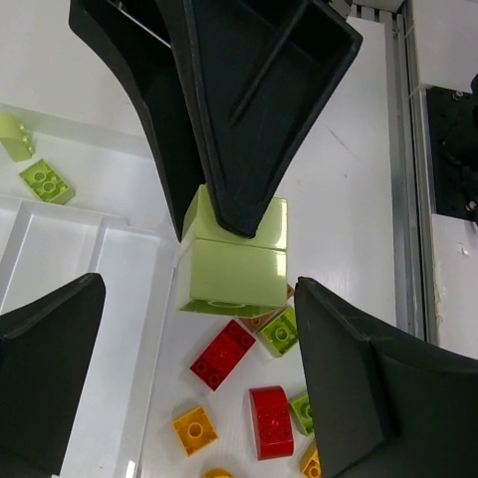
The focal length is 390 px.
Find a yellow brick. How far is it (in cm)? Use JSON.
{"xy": [195, 430], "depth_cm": 34.8}
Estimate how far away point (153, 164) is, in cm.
45.3
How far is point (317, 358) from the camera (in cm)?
11.6
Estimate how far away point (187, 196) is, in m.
0.159
